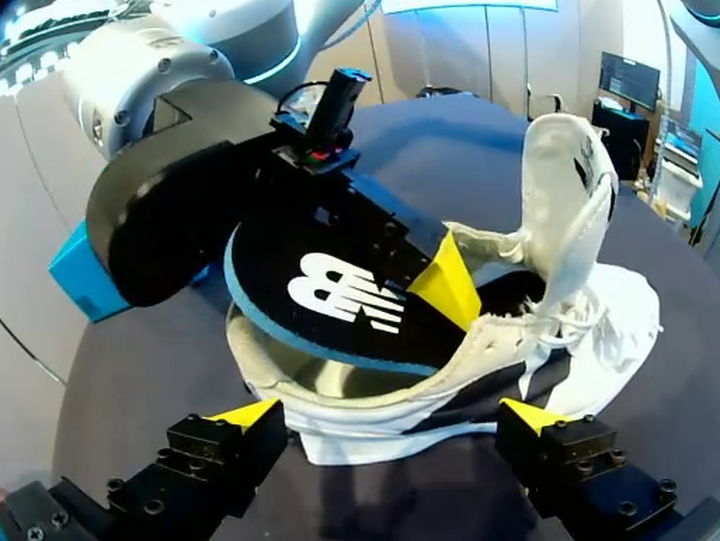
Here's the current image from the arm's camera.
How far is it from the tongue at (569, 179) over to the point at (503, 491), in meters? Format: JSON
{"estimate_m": 0.179}
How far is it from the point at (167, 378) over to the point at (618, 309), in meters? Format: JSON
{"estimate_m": 0.390}
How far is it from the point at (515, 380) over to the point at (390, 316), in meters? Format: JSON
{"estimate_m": 0.066}
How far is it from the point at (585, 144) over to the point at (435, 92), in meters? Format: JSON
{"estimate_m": 1.720}
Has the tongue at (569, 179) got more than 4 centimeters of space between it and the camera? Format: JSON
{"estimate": true}
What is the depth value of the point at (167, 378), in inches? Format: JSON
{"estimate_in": 9.9}
